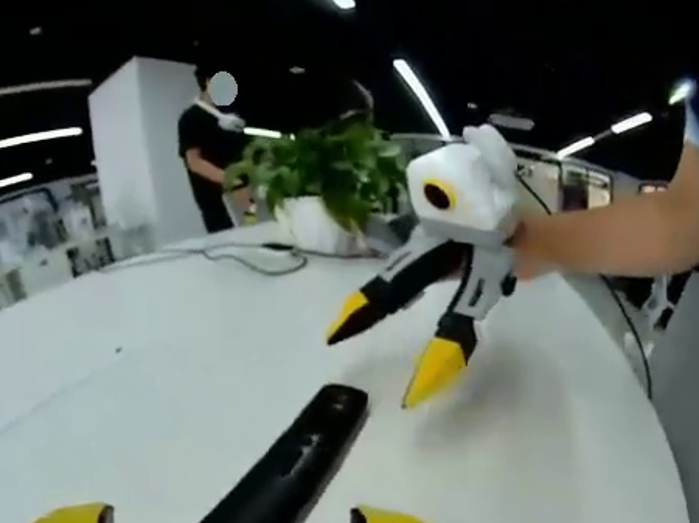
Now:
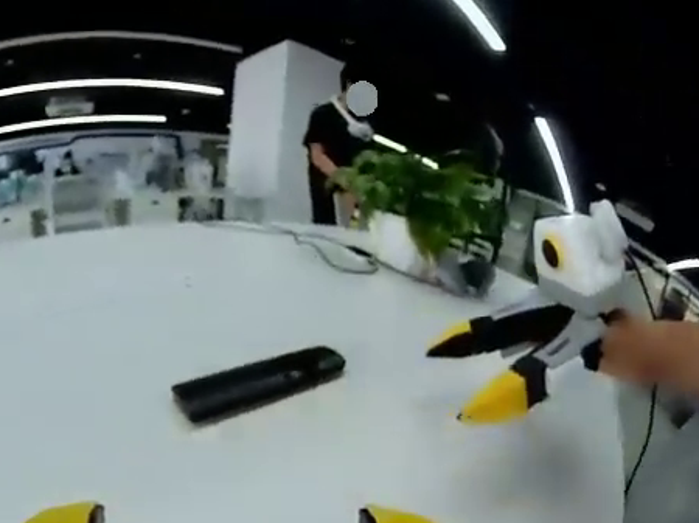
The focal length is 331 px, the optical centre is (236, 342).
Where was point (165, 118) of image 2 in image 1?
[31, 174]
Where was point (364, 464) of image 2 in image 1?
[451, 506]
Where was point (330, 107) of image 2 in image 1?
[195, 109]
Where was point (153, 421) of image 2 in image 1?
out of view
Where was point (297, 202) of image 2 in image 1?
[181, 218]
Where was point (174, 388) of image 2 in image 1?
out of view
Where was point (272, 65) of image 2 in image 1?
[124, 88]
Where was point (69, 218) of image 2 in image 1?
out of view
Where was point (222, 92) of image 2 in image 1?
[81, 130]
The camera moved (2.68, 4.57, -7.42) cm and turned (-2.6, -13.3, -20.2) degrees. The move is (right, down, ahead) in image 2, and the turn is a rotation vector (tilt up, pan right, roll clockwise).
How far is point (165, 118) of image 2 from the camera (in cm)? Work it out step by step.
Match in image 1: (31, 174)
Lens distortion: too large to triangulate
Depth ≈ 325.0 cm
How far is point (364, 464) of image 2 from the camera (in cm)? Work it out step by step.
Match in image 1: (451, 506)
Lens distortion: too large to triangulate
Depth ≈ 18.6 cm
